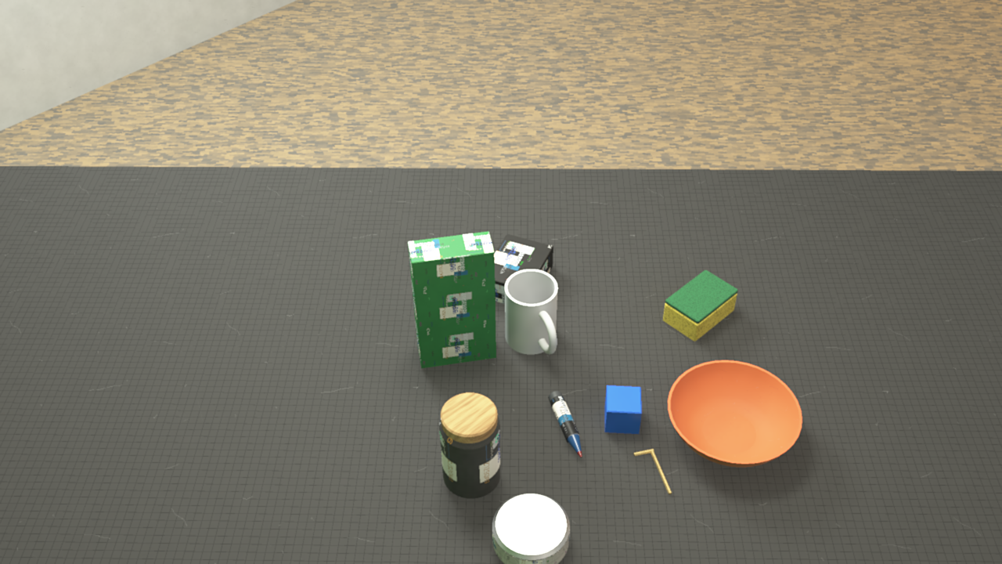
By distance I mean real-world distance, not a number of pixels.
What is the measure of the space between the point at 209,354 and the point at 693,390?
62.9 centimetres

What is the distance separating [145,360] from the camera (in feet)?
4.45

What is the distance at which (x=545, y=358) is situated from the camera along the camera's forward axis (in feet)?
4.43

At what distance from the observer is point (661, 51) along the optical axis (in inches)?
139.42

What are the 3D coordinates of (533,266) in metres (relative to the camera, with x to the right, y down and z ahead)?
(0.045, -0.021, 1.421)

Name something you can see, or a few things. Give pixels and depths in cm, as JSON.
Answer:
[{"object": "sponge", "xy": [700, 305], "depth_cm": 136.3}, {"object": "bowl", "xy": [734, 413], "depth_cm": 127.7}]

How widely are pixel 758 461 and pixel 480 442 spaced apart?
319 mm

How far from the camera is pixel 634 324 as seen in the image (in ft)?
4.57

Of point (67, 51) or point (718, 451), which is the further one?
point (67, 51)

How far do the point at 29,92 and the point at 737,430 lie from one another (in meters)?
2.77

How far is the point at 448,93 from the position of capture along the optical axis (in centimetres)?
336.5

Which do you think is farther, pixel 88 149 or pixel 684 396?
pixel 88 149

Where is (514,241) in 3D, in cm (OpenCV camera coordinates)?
(1.9, -5.7, 145.9)

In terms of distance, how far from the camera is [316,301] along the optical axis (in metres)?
1.43

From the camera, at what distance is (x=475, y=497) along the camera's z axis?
1.19m

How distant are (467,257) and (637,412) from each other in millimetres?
274

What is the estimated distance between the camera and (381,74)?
11.320 feet

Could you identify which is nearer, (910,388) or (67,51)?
(910,388)
